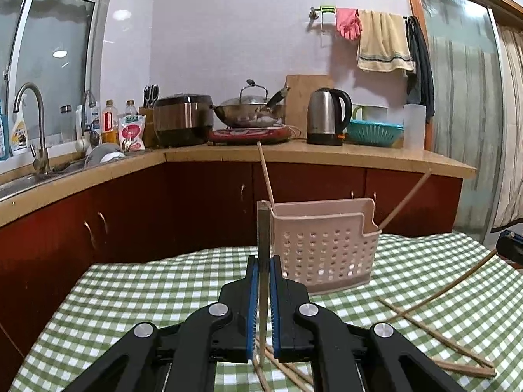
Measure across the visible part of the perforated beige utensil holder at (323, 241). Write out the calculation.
Actual span ≈ 15.4 cm
Edges: (324, 200), (329, 292)
Apparent span = sqrt((329 - 324)^2 + (292 - 200)^2) = 92 px
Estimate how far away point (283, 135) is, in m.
0.930
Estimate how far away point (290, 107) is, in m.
1.150
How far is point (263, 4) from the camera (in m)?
1.017
